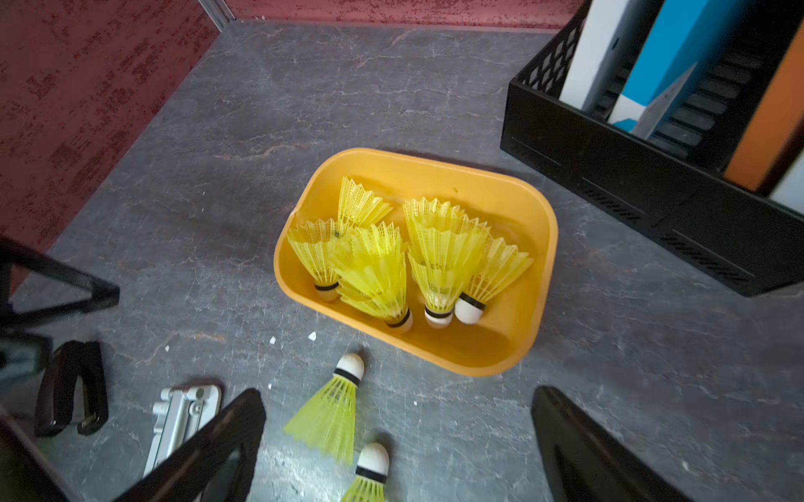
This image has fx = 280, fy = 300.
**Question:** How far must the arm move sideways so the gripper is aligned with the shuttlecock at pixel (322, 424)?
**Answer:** Roughly 6.3 cm left.

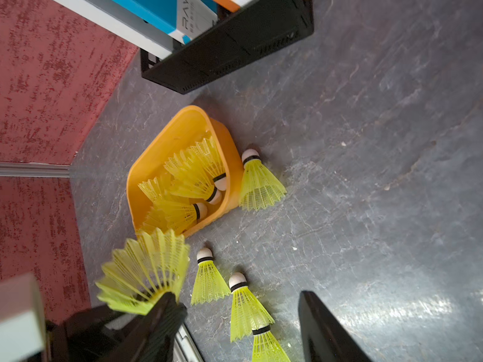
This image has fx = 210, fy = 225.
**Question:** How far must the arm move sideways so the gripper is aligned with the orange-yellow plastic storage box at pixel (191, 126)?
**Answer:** Roughly 7.9 cm left.

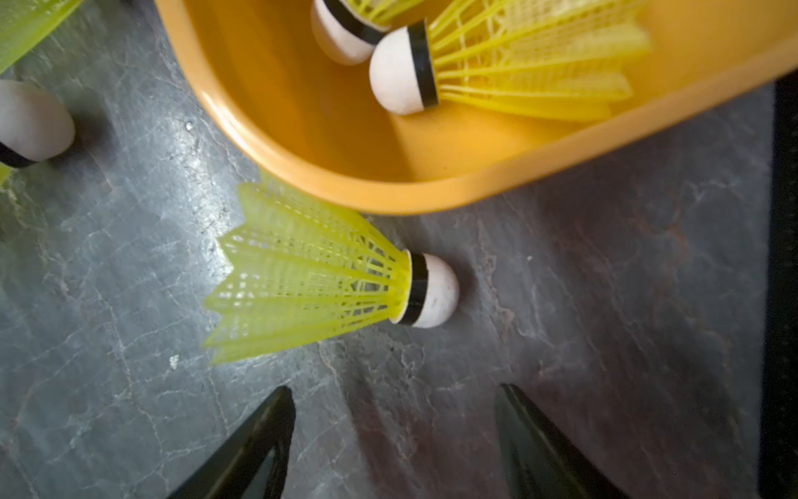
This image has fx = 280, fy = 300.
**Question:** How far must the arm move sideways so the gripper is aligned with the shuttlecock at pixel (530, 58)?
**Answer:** Roughly 3.9 cm right.

